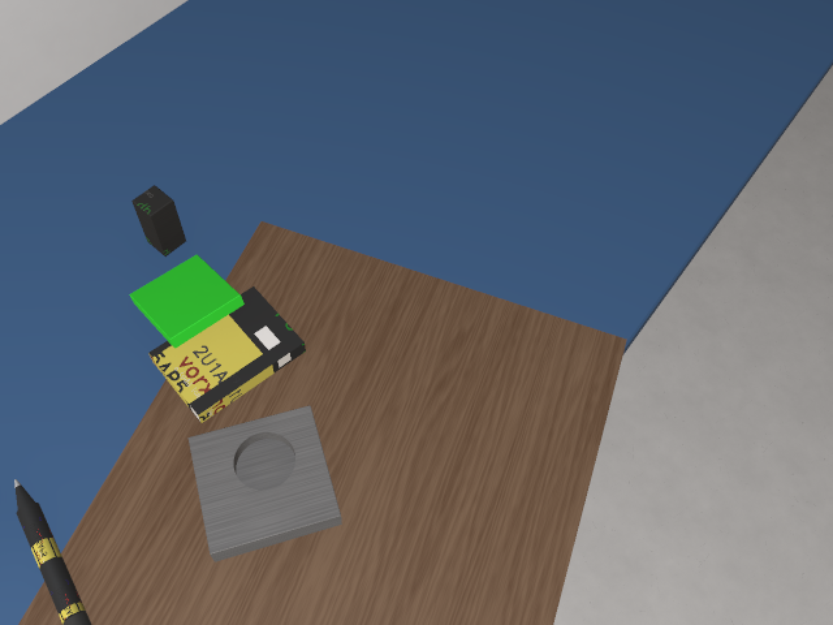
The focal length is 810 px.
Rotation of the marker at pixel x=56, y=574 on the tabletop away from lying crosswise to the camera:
56°
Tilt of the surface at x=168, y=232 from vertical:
0°
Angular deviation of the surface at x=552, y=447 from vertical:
90°
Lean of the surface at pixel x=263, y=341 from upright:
90°
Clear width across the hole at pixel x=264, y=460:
4.4 centimetres
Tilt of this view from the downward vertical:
32°
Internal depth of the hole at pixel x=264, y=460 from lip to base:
1.2 centimetres
